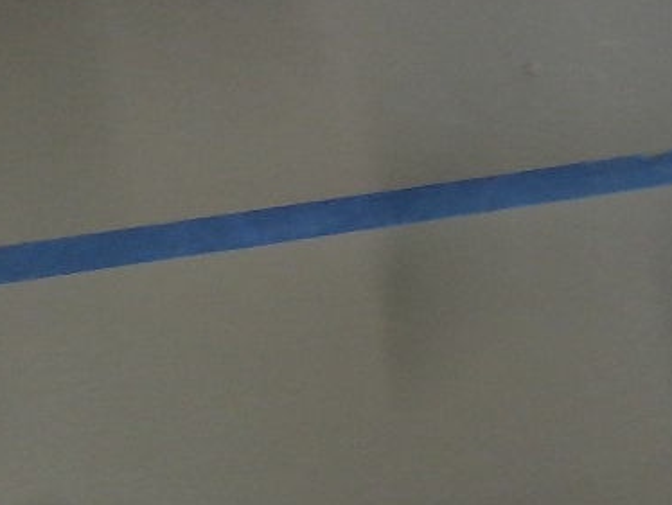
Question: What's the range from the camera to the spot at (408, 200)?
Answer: About 9.0 in from the camera.

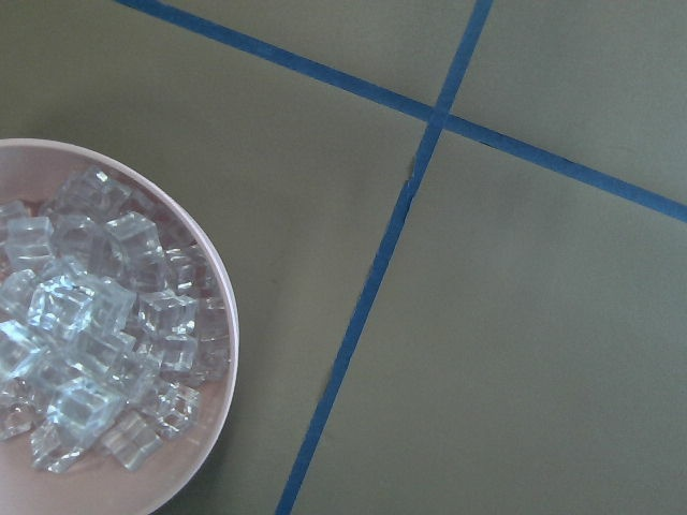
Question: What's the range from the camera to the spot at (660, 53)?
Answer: About 12.4 in from the camera.

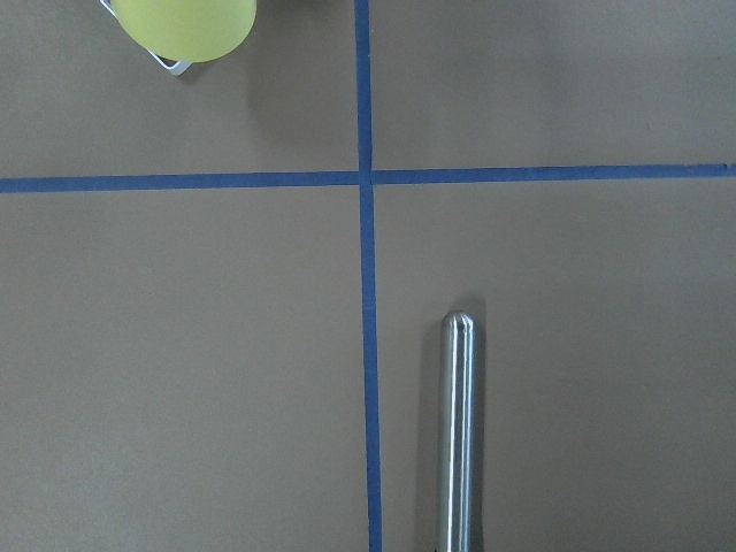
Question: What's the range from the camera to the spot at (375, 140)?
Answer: About 14.8 in from the camera.

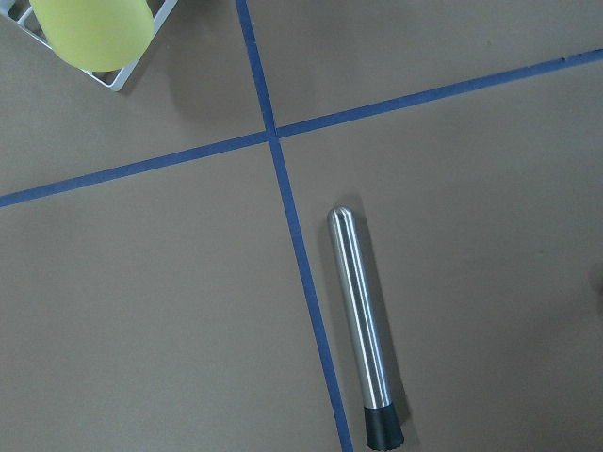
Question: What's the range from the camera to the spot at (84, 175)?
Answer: About 15.8 in from the camera.

